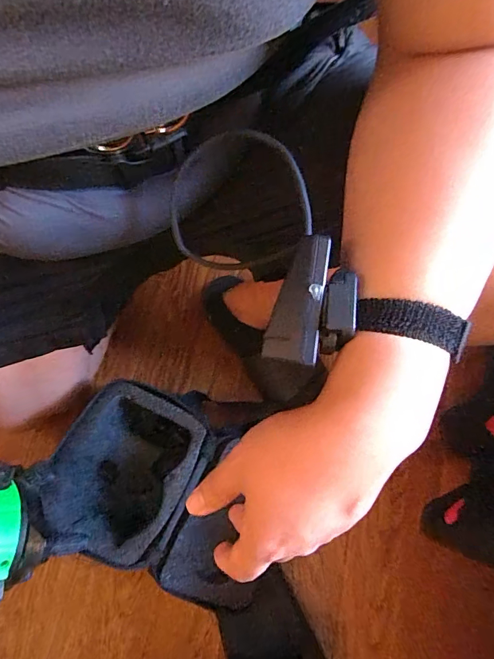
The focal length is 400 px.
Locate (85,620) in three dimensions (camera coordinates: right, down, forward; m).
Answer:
(-0.225, 0.407, 0.558)

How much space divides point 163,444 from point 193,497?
35.1 cm

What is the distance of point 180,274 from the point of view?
2.311 ft

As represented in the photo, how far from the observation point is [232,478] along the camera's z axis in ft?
0.762

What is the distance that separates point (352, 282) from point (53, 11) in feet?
0.534

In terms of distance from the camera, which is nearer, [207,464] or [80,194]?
[80,194]

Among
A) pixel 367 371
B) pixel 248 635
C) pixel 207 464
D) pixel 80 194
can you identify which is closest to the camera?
pixel 367 371

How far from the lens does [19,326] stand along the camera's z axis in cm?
46.5

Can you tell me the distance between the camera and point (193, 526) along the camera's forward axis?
464 millimetres

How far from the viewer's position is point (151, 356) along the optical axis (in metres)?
0.658

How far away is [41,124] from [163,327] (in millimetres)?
490

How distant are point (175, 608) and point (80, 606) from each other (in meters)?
0.137

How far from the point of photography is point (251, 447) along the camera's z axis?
0.222 meters

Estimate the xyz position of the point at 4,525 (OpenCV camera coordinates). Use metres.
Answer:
(-0.198, 0.160, 0.327)

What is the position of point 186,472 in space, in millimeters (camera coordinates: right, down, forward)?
(-72, 170, 475)

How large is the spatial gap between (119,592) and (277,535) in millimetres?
483

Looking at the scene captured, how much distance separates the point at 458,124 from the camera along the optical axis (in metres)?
0.187

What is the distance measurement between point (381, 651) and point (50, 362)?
57.0 cm

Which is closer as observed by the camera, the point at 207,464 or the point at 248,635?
the point at 207,464

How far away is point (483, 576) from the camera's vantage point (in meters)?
0.510

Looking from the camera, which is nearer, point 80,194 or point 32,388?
point 80,194

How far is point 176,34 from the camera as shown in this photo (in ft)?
0.528

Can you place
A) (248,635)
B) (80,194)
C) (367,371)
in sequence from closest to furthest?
1. (367,371)
2. (80,194)
3. (248,635)
